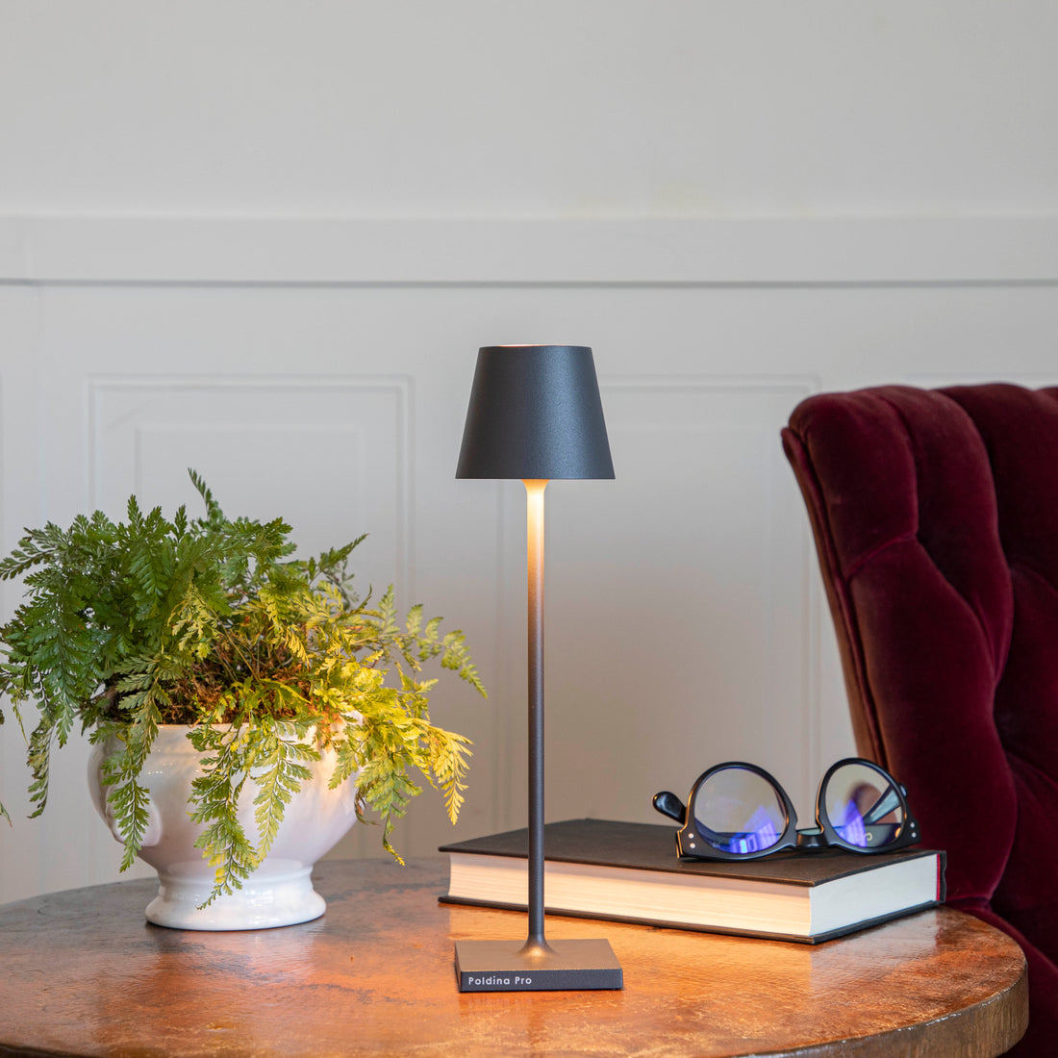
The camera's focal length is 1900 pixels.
In the comparison of the cordless table lamp at pixel (535, 451) and the lamp stem, the larger is the cordless table lamp.
The true width of the eyeglass lens at pixel (738, 812) is 55 mm.
Measured from the camera, the cordless table lamp at pixel (535, 451) is 1089 mm away.
